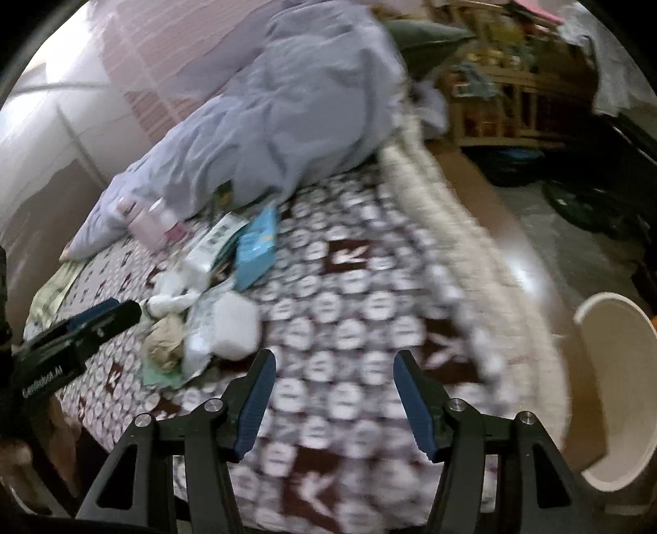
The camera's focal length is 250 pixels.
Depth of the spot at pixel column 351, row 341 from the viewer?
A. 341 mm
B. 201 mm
B.
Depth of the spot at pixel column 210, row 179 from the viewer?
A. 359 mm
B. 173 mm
A.
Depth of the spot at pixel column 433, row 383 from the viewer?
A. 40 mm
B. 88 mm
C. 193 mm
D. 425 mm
B.
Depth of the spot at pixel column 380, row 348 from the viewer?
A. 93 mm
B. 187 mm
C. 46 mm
B.
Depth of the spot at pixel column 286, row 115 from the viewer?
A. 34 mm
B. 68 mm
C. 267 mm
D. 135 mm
C.
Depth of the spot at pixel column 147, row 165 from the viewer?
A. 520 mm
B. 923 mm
A.
